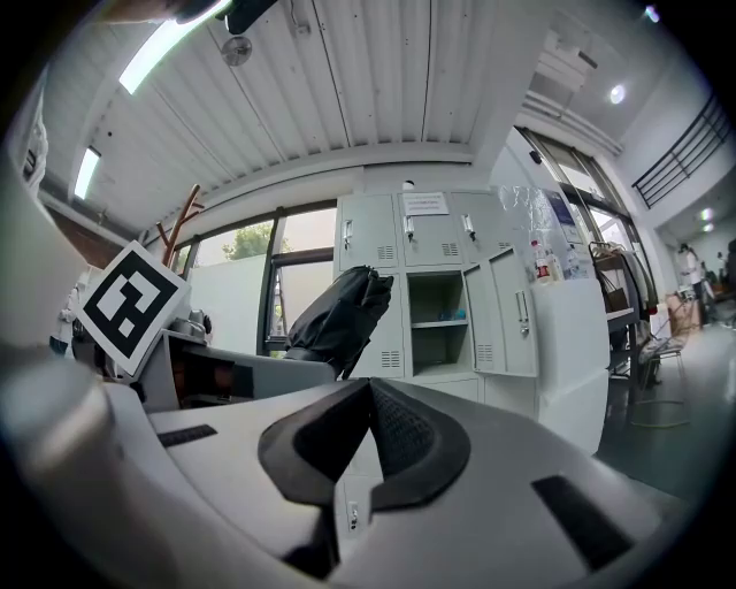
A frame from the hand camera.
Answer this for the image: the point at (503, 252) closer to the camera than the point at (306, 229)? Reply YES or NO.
YES
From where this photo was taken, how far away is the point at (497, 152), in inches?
Depth: 45.3in.
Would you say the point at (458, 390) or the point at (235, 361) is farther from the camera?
The point at (458, 390) sits farther back.
